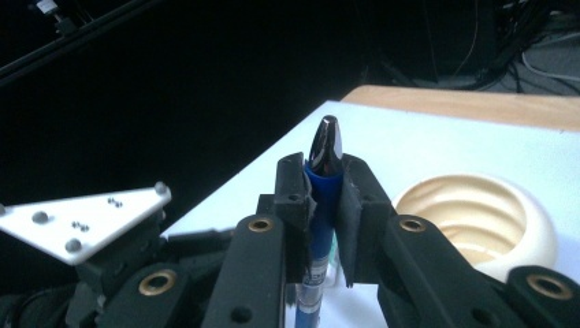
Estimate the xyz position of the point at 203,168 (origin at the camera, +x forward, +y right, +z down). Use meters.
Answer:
(1.139, -0.330, 0.020)

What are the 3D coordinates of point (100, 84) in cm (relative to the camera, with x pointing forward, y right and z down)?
(91.2, -58.3, -24.6)

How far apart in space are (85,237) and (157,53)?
97.1 centimetres

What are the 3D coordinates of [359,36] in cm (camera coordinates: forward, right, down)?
(144.3, 33.9, -62.1)

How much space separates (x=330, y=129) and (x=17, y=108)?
1077 millimetres

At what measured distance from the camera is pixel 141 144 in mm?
1009

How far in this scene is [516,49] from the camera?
4.864 ft

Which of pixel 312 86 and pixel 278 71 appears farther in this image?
pixel 312 86

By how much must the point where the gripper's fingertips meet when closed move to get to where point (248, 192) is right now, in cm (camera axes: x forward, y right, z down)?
(39.2, -7.8, 4.2)

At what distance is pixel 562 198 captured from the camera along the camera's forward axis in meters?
0.27

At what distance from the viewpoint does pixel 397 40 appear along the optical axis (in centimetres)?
150.3

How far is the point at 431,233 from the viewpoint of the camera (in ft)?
0.22

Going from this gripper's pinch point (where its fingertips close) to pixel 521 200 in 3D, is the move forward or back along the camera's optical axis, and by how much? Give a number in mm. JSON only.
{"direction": "forward", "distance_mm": 71}

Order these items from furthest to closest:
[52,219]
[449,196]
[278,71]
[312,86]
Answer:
[312,86], [278,71], [449,196], [52,219]

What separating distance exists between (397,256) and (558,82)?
171.3cm

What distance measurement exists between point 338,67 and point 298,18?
12.09 inches

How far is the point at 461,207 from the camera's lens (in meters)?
0.24

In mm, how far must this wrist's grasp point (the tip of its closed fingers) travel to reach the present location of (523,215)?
155

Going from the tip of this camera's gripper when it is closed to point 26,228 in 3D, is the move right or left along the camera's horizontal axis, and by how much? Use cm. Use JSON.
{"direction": "left", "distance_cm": 14.7}

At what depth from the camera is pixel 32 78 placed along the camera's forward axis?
829mm

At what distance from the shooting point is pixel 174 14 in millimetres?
986

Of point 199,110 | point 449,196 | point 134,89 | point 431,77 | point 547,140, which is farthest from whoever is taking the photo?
point 431,77

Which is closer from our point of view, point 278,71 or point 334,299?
point 334,299

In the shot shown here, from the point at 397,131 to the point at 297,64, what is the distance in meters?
0.93

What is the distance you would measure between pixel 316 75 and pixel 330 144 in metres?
1.34

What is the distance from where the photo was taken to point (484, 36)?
4.447 feet

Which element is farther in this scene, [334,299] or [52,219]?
[334,299]
